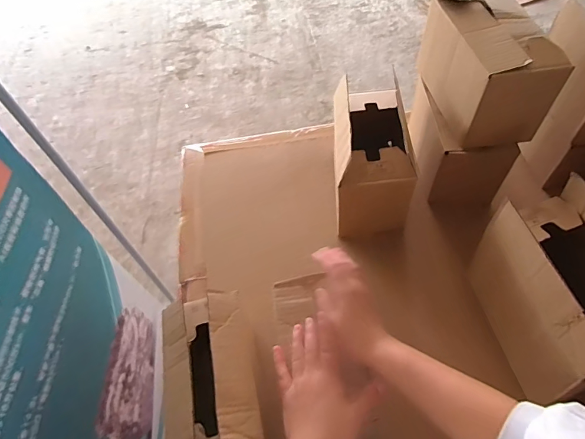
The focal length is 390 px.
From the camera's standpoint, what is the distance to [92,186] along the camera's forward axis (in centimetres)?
195.4

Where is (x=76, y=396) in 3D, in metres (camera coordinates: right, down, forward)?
(-0.424, 0.349, 0.871)

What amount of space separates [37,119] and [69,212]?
64.26 inches

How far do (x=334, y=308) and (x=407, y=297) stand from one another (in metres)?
0.22

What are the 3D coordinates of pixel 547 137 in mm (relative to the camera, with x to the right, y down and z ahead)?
(524, -169, 747)

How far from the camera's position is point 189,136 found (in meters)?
2.17

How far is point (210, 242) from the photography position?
77.6 cm

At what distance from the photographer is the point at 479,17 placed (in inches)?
23.10

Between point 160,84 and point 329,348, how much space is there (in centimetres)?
235.6

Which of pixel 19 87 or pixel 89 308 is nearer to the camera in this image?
pixel 89 308

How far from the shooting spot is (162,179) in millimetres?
2037

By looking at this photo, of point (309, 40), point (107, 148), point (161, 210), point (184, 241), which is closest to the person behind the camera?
point (184, 241)

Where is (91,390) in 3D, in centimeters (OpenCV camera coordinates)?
(-42.1, 36.0, 92.6)

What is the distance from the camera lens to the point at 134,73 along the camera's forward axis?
2.55 meters

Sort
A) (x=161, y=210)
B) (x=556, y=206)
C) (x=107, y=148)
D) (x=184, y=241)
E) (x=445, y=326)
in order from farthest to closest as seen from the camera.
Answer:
(x=107, y=148) > (x=161, y=210) > (x=184, y=241) > (x=445, y=326) > (x=556, y=206)

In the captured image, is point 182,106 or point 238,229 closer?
point 238,229

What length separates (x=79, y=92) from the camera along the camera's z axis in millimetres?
2407

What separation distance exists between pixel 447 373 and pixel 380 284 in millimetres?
295

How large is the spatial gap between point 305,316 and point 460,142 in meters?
0.40

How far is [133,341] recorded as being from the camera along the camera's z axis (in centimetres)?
112.0

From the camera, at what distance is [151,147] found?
214.7cm

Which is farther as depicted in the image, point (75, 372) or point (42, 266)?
point (75, 372)

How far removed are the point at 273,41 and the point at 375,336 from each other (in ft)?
8.25
